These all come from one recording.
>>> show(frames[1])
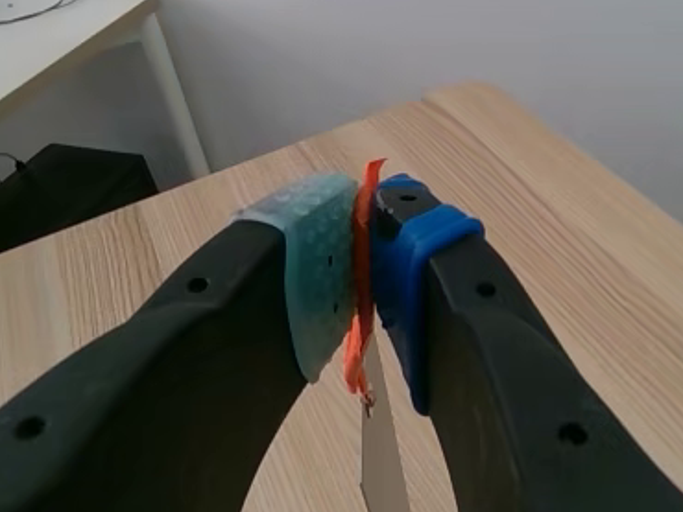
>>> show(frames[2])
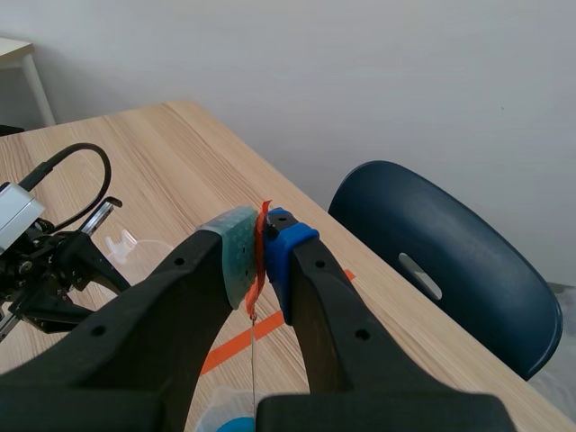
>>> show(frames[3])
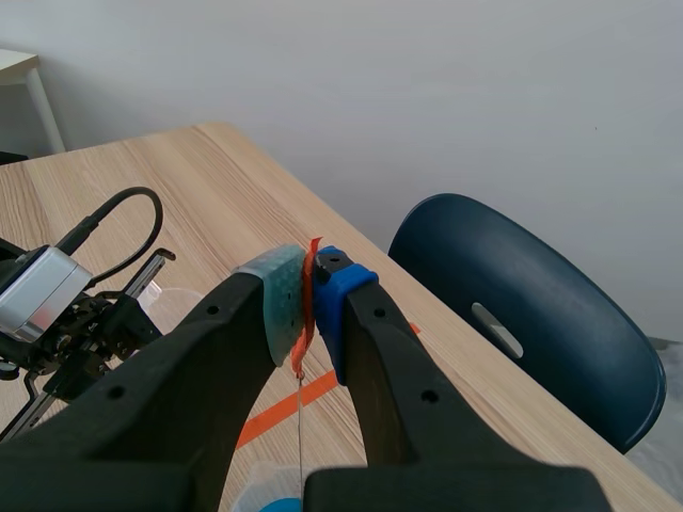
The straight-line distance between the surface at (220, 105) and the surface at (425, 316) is 917 mm.
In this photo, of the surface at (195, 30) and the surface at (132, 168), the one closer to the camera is the surface at (132, 168).
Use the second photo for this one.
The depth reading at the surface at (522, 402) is 430 mm.
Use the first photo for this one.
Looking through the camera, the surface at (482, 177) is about 690 mm away.
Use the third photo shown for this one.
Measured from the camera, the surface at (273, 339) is 110 mm away.
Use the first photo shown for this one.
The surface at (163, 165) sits 1528 mm from the camera.
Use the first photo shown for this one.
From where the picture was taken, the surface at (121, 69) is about 1380 mm away.
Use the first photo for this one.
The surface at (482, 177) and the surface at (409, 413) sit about 271 mm from each other.
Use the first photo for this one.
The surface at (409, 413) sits 513 mm from the camera.
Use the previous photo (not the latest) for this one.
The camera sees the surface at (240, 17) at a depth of 1002 mm.
